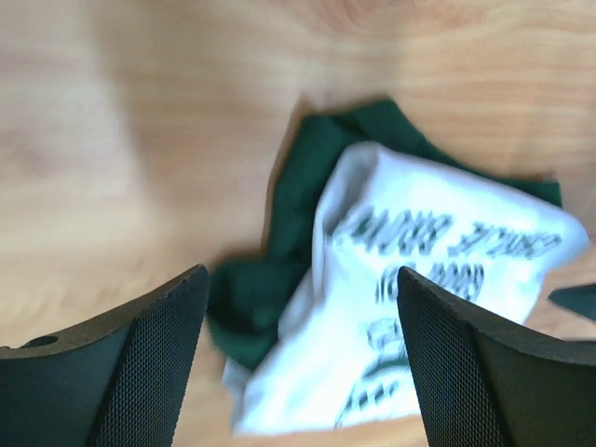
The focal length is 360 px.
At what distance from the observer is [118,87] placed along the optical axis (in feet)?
0.531

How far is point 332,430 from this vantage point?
1.258 feet

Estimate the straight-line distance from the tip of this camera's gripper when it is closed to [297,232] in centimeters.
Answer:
7.2

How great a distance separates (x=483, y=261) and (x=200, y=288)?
0.210 meters

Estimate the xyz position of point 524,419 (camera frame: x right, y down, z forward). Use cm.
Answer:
(3.9, 3.4, 6.3)

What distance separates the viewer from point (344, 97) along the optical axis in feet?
0.646

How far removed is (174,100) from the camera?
0.563 ft

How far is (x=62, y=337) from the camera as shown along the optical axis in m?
0.077

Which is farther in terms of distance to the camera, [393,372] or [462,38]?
[393,372]

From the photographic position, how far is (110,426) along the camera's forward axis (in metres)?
0.074

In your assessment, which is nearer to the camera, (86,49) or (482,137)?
(86,49)

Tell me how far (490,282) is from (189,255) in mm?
220

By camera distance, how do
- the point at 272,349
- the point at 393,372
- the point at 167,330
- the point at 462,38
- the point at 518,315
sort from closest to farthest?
the point at 167,330, the point at 462,38, the point at 272,349, the point at 393,372, the point at 518,315

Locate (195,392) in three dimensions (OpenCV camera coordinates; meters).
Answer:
(-0.086, 0.131, 0.284)

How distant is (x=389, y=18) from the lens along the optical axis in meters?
0.182

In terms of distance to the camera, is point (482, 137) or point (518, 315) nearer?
point (482, 137)

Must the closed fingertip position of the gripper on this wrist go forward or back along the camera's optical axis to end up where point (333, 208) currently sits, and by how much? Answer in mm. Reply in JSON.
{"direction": "forward", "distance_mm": 53}

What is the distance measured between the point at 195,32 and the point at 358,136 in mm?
95

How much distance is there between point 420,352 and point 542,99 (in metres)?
0.214

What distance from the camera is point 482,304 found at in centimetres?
28.2

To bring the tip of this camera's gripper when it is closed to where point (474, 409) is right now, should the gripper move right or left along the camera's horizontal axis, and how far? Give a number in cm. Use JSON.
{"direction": "right", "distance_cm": 3.9}

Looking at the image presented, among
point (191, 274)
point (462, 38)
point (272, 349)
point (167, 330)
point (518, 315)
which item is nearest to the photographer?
point (167, 330)

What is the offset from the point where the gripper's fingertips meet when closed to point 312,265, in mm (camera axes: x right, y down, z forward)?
(6, 3, 69)

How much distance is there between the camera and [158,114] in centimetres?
17.3

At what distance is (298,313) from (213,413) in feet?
0.490

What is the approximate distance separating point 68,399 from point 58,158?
0.146 meters

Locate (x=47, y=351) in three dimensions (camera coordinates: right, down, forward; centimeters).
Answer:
(-4.6, 2.2, 6.4)
